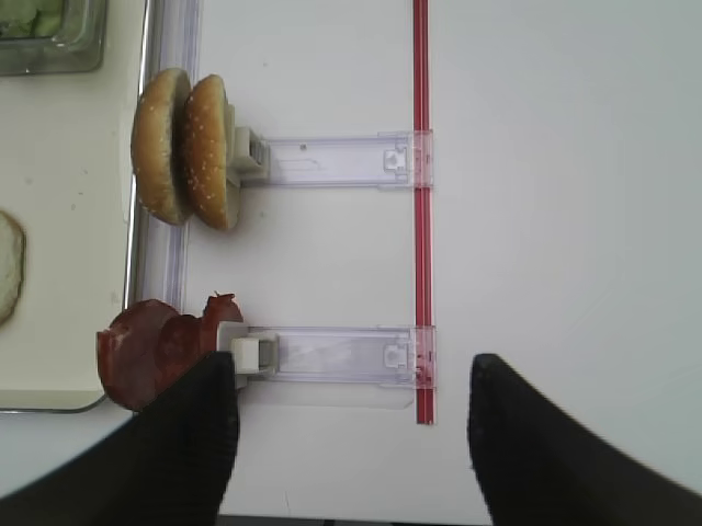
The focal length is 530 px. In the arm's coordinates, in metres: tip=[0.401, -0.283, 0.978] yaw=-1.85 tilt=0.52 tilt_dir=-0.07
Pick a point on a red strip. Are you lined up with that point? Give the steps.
Red strip: pixel (422, 194)
Where the gripper would land: (391, 344)
Gap right in the picture ≈ 0.021 m
Gap up in the picture ≈ 0.098 m
Picture right, in the arm's axes = (cos(yaw), sin(yaw)) = (cos(-1.85), sin(-1.85)) = (-0.276, -0.961)
Picture up, in the arm's axes = (-sin(yaw), cos(yaw)) = (0.961, -0.276)
Move = gap right × picture right + gap up × picture up = 0.021 × (-0.276, -0.961) + 0.098 × (0.961, -0.276) = (0.088, -0.047) m
Goal = tip + move = (0.401, -0.283) + (0.088, -0.047) = (0.489, -0.330) m
Length of the move = √(0.088² + (-0.047)²) = 0.100 m
Lined up (within 0.02 m)? 0.100 ≥ 0.02, so no
